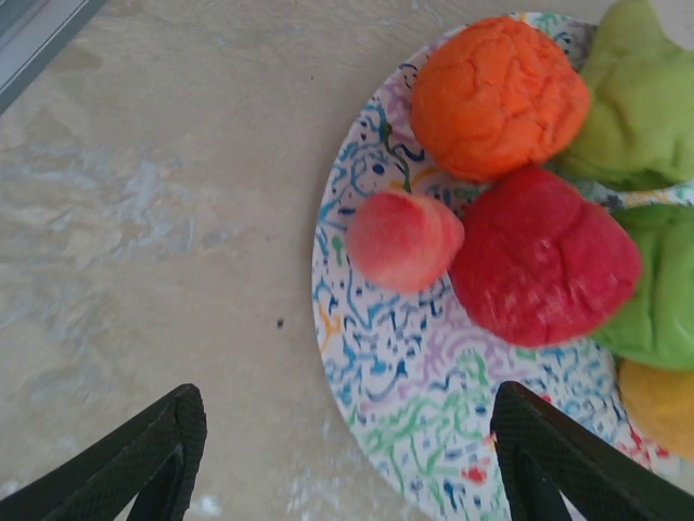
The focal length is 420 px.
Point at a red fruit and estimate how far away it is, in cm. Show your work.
Position in the image: (545, 265)
Edges: (475, 201), (598, 325)
Apparent size = sqrt((598 - 475)**2 + (325 - 201)**2) = 175 px
Actual size ~ 6.2 cm
Distance = focal length * actual size / apparent size = 420 * 6.2 / 175 = 14.9 cm
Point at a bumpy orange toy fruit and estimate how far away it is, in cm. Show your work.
Position in the image: (502, 102)
Edges: (452, 38), (534, 162)
Apparent size = sqrt((534 - 452)**2 + (162 - 38)**2) = 149 px
Actual size ~ 5.3 cm
Distance = focal length * actual size / apparent size = 420 * 5.3 / 149 = 14.9 cm
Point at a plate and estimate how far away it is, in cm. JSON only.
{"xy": [415, 375], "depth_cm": 18.9}
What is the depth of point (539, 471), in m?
0.08
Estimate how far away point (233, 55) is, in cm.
17.2
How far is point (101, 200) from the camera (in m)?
0.16
